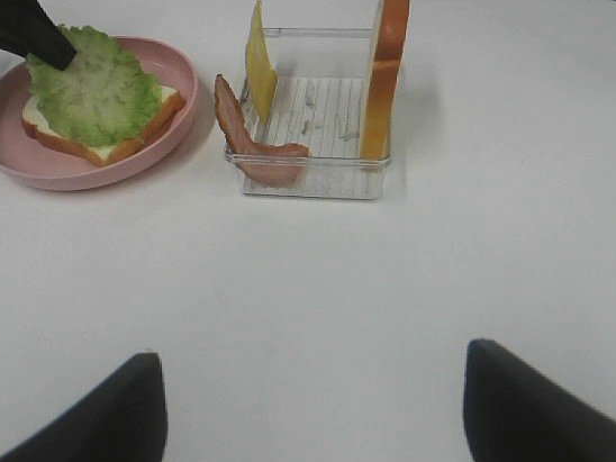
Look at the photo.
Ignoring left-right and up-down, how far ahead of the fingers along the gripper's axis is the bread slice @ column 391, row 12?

0.345 metres.

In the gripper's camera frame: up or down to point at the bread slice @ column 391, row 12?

Up.

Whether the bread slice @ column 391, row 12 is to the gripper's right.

Yes.

